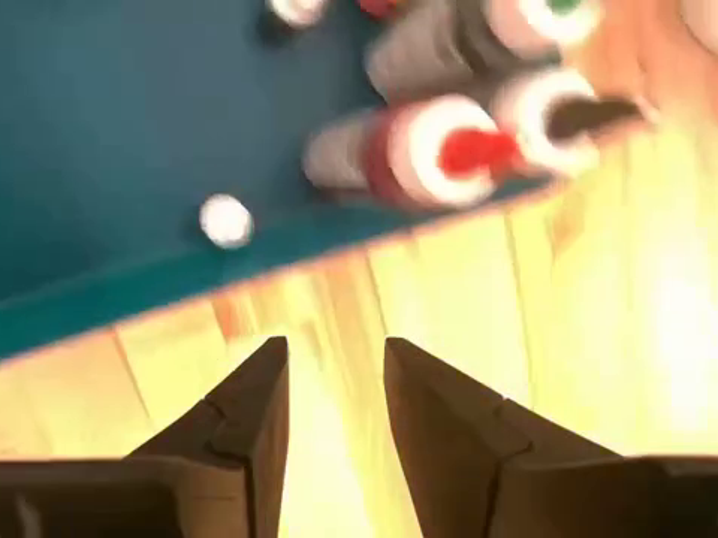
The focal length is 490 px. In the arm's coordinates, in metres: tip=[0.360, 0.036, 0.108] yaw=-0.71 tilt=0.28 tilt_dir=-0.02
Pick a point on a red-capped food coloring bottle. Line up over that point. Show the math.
Red-capped food coloring bottle: at (424, 154)
Going straight down, the gripper lands at: (256, 264)
Offset right in the image ≈ 0.036 m
Offset up in the image ≈ 0.045 m
Image right, in the arm's axes = (cos(yaw), sin(yaw)) = (cos(-0.71), sin(-0.71)) = (0.758, -0.652)
Image up, in the arm's axes = (-sin(yaw), cos(yaw)) = (0.652, 0.758)
Move = offset right · image right + offset up · image up = 0.036 · (0.758, -0.652) + 0.045 · (0.652, 0.758) = (0.057, 0.011) m
Target = tip + move = (0.360, 0.036) + (0.057, 0.011) = (0.417, 0.047) m
Distance to move = √(0.057² + 0.011²) = 0.058 m
Lined up before moving (within 0.02 m)? 0.058 ≥ 0.02, so no
